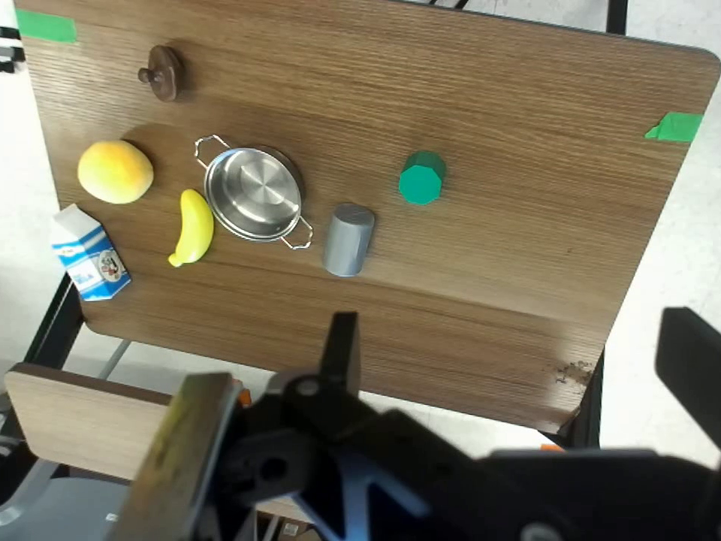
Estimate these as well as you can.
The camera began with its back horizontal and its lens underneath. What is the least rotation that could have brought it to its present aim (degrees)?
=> About 35 degrees
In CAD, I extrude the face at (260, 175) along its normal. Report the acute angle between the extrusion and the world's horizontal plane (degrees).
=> About 87 degrees
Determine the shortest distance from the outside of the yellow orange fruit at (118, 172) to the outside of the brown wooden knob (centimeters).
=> About 6.7 centimeters
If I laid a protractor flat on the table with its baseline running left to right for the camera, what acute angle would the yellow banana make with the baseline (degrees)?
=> About 74 degrees
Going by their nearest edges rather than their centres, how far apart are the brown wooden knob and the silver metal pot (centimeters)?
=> About 4.4 centimeters
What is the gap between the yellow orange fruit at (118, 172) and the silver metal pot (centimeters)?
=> About 5.2 centimeters
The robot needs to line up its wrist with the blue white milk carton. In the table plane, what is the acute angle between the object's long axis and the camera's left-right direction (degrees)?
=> About 73 degrees
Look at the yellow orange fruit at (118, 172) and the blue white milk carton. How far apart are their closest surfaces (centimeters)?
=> About 6.8 centimeters
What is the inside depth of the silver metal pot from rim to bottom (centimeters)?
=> About 1.3 centimeters
